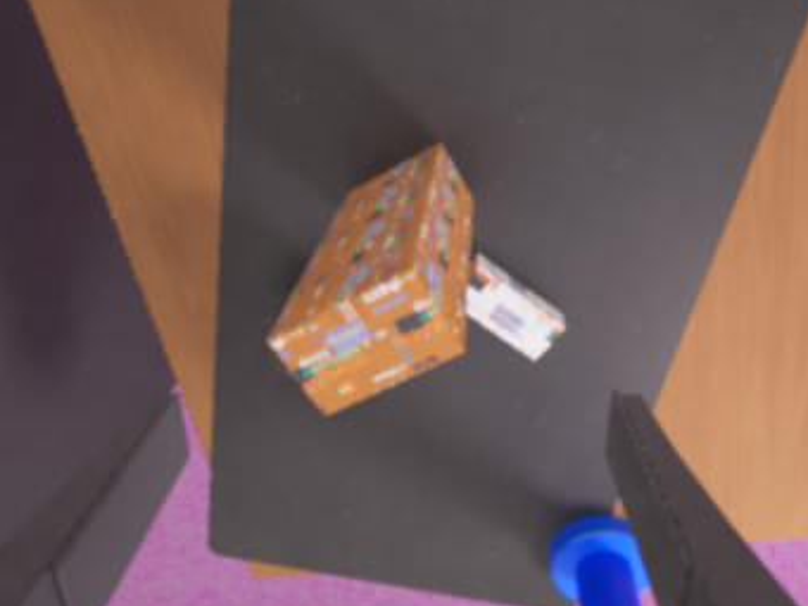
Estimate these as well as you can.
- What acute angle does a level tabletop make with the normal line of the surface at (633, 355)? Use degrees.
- About 90°.
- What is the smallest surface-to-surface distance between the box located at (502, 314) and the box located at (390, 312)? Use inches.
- About 1.4 inches.
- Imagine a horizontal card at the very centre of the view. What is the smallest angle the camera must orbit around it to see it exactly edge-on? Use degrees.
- About 62°.
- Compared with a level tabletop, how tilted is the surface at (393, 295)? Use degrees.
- About 1°.
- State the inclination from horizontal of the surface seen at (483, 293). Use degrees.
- About 0°.
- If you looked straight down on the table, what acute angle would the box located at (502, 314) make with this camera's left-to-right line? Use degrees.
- About 35°.
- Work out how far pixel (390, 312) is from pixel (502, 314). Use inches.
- About 8.3 inches.
